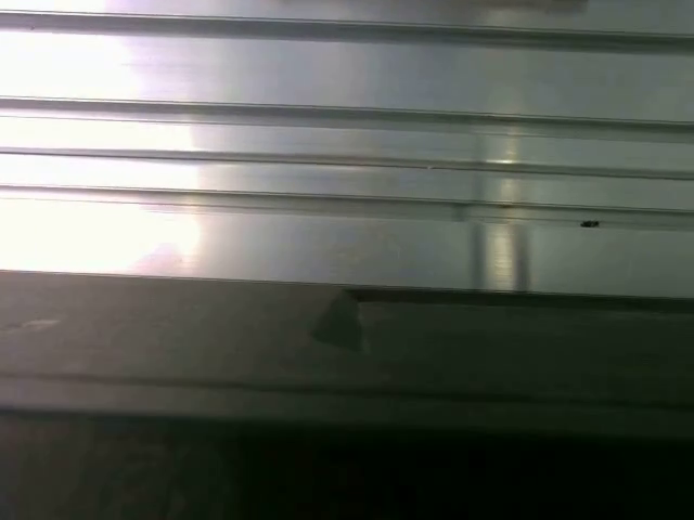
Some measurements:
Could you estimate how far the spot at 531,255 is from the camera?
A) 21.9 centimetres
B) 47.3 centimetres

A

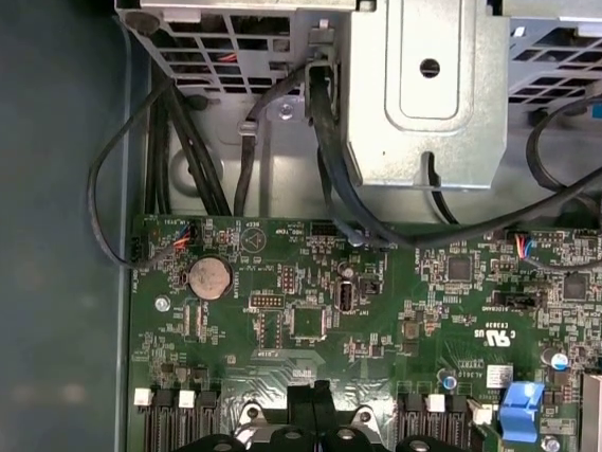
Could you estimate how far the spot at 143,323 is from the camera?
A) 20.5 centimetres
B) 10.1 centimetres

A

